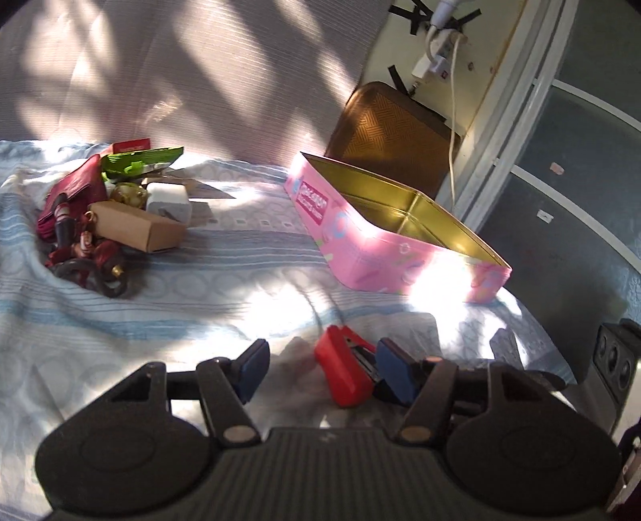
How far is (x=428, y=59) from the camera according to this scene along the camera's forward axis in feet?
1.507

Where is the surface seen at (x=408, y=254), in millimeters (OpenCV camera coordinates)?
(86, -22, 309)

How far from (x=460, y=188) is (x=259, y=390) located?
2.539ft

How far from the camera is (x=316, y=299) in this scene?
0.881ft

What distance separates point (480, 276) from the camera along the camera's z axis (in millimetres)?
381

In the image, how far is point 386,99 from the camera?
50.2 cm

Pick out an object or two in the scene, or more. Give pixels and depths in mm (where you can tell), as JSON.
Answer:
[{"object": "white box", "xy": [168, 200], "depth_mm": 260}, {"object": "green packet", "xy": [140, 160], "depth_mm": 251}, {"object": "brown cardboard box", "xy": [136, 231], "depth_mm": 183}, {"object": "stapler", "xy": [345, 373], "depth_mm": 183}, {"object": "brown woven board", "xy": [393, 132], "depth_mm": 561}, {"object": "red wallet", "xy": [76, 188]}]

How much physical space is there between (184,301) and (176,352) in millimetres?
48

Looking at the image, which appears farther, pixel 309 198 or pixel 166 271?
pixel 309 198

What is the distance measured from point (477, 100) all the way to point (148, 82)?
762 mm

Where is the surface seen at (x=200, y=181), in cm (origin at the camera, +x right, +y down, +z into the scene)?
(-18.6, -13.9, 39.7)

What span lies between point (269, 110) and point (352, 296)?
0.360 m

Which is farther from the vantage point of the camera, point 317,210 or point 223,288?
point 317,210

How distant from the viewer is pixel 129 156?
237 mm

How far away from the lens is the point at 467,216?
738mm

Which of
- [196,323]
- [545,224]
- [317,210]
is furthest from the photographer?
[545,224]

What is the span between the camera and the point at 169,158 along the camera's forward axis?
271 millimetres

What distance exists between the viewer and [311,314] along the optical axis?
0.810ft
